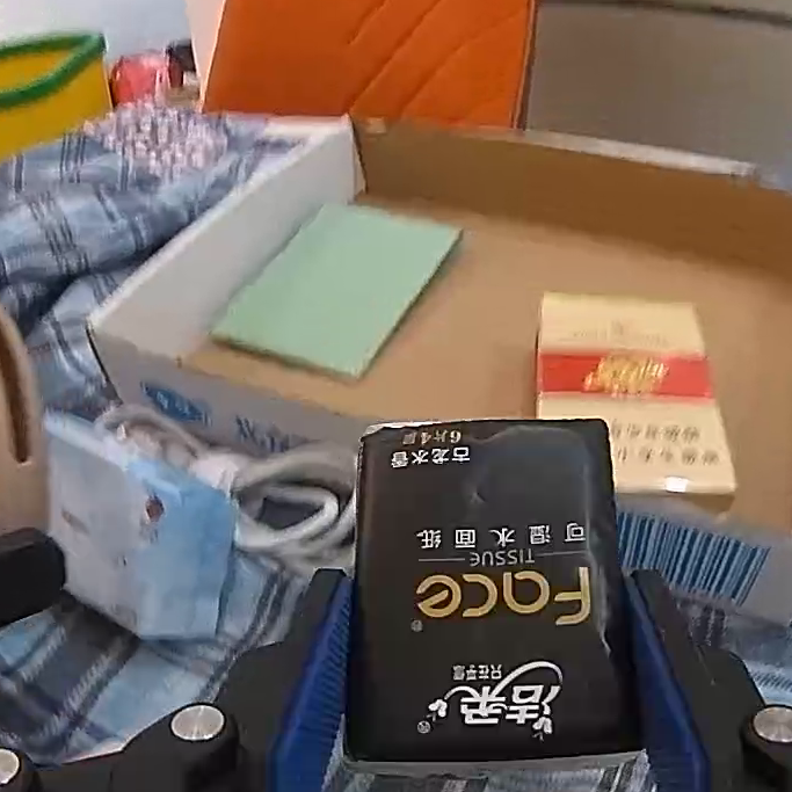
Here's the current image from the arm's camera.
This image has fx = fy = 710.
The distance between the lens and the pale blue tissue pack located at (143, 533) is 166mm.
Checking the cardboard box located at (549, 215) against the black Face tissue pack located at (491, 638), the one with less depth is the black Face tissue pack.
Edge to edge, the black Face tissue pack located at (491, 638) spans 44mm.
